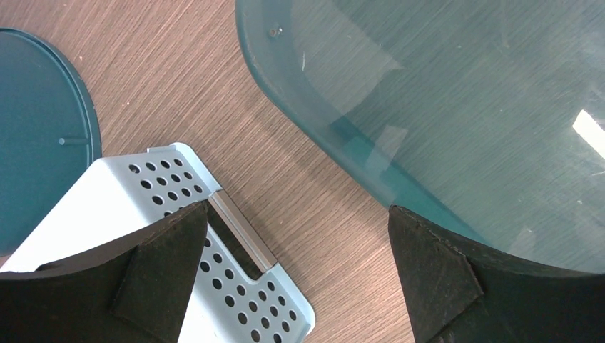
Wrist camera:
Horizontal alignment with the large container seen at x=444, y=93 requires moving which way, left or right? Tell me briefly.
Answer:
Right.
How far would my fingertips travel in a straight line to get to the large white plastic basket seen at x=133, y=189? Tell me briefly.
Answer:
Looks like 0.128m.
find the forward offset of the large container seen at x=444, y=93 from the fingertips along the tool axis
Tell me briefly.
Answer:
0.102m along the approach axis.
